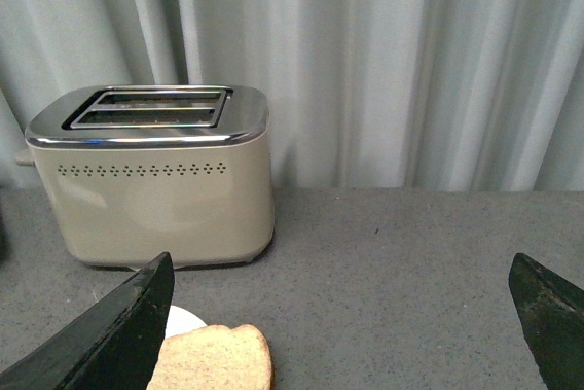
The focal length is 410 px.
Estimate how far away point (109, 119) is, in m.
0.437
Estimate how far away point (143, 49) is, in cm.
57.4
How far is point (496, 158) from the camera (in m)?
0.670
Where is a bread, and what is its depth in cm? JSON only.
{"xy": [212, 367], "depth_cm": 35.6}
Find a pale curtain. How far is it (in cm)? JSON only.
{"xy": [402, 43], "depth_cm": 53.9}
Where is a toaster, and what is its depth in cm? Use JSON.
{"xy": [156, 187], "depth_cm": 42.5}
